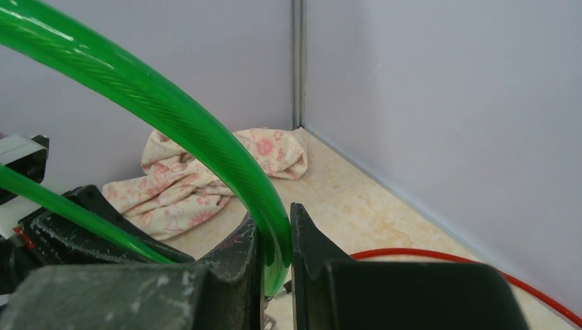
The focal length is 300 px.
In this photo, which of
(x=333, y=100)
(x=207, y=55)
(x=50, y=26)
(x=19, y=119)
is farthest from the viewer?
(x=333, y=100)

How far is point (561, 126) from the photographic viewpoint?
408 mm

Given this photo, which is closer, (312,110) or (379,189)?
(379,189)

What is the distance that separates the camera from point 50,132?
0.583m

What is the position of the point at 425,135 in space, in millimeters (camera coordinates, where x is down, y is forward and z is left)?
(-64, 595, -271)

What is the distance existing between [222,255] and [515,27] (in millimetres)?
516

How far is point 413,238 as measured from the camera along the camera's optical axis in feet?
1.939

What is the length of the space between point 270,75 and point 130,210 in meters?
0.482

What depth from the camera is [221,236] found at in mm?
602

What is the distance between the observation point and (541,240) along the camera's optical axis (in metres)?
0.487

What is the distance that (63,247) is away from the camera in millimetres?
227

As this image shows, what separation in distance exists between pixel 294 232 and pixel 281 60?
776 millimetres

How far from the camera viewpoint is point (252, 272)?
0.238 ft

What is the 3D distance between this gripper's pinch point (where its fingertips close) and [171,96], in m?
0.088

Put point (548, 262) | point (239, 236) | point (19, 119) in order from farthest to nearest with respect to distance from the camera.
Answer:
point (19, 119), point (548, 262), point (239, 236)

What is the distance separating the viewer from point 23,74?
20.30 inches

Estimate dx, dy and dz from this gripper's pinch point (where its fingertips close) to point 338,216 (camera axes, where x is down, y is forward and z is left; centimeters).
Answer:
(8.6, 48.8, -10.6)

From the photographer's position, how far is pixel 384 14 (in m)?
0.570

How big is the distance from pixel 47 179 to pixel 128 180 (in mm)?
155

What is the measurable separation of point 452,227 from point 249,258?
64.7cm

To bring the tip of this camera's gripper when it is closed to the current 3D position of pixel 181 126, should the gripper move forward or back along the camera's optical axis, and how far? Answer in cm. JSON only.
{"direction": "back", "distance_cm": 7.2}

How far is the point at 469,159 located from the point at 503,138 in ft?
0.237

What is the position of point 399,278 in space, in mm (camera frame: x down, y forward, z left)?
(12, 33, -12)

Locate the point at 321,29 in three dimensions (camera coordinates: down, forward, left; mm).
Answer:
(-336, 725, -75)

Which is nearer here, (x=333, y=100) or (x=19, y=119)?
(x=19, y=119)

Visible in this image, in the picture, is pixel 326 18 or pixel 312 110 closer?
pixel 326 18

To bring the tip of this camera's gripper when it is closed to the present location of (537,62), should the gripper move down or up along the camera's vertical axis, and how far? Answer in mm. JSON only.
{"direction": "up", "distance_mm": 164}
